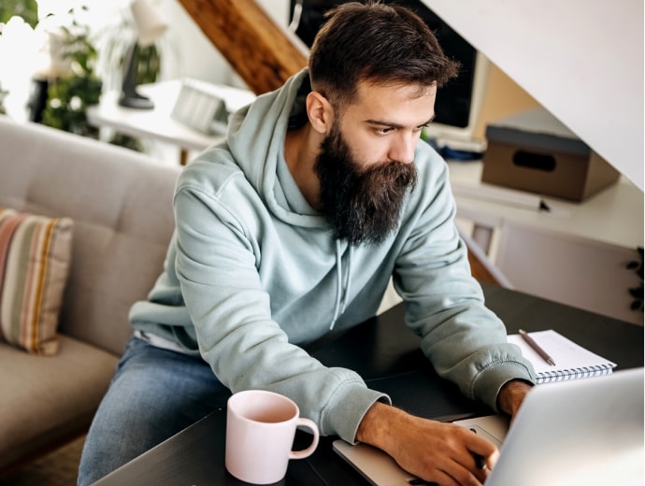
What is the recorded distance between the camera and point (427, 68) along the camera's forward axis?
4.10ft

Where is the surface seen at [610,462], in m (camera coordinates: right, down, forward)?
(0.30, 0.23, 0.85)

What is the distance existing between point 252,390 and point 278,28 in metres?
1.34

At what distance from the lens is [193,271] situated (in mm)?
1260

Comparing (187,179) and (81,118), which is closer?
(187,179)

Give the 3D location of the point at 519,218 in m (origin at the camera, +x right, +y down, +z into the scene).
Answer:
(0.54, -0.07, 2.27)

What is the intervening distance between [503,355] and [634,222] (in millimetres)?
1324

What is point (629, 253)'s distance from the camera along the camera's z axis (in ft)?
7.11

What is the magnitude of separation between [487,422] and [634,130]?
2.10ft

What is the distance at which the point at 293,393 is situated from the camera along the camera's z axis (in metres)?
1.11

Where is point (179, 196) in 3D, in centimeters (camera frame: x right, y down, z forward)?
(-23, -7, 133)

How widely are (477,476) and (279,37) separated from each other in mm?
1488

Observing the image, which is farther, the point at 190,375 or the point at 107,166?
the point at 107,166

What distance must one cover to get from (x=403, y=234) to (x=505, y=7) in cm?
46

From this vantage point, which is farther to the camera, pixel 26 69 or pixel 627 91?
pixel 26 69

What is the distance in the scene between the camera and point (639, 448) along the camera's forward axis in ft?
2.81

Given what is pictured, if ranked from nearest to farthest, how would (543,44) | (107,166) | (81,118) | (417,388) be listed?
1. (417,388)
2. (543,44)
3. (107,166)
4. (81,118)

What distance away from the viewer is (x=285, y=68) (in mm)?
2150

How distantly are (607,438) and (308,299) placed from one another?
2.42 feet

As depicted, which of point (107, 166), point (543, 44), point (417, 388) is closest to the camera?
point (417, 388)

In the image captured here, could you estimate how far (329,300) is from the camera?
4.88 ft

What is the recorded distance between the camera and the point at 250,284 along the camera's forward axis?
1.26 meters

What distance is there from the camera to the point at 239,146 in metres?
1.40
